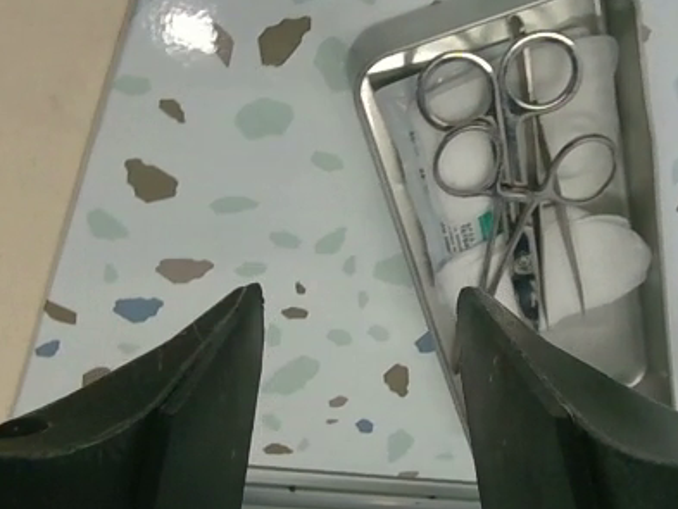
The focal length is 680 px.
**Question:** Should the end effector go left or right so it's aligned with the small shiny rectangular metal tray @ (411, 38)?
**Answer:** right

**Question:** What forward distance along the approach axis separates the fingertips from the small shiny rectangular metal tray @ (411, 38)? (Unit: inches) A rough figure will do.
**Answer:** 4

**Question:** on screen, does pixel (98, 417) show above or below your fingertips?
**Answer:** below

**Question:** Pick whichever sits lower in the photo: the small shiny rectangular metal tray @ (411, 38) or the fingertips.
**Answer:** the fingertips

